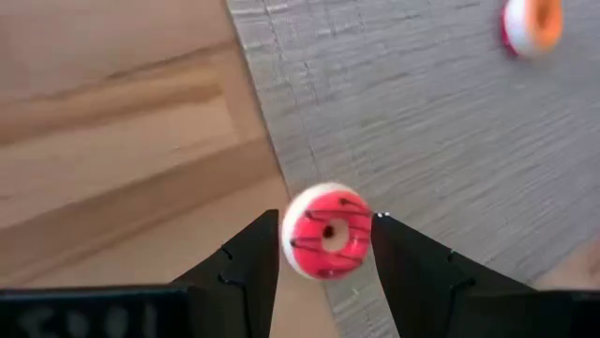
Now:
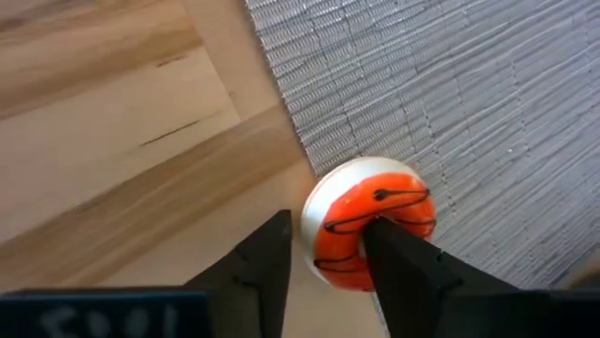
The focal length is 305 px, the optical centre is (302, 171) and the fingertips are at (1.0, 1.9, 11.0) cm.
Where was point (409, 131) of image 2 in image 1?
[356, 165]
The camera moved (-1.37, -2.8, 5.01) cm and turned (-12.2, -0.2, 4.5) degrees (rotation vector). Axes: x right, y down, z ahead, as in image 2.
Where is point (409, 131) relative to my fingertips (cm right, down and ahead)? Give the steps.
In image 1: (356, 165)
Lens distortion: small
With the camera's turn undone = (356, 165) rotated by (12.2, 0.2, -4.5) degrees = (355, 94)
Shift in x = 355 - 409 = -54 px
Pixels from centre = 355 - 302 = 53 px
Depth = (focal length * move right - pixels from centre * move ahead) / shift = (305 * (-1.37) - 53 * 5.01) / (-54) = (-417.85 - 265.53) / (-54) = -683.38 / (-54) = 12.7 cm
Right of the camera = (x - centre x) * depth / focal length = (409 - 302) * 12.7 / 305 = 4.5 cm
Down from the camera = (y - centre y) * depth / focal length = (131 - 171) * 12.7 / 305 = -1.7 cm
Offset = (right, down, depth) - fingertips = (4.5, -1.7, 12.7) - (1.0, 1.9, 11.0) = (3.5, -3.6, 1.7) cm
If I closed now, would that point be between the fingertips? no
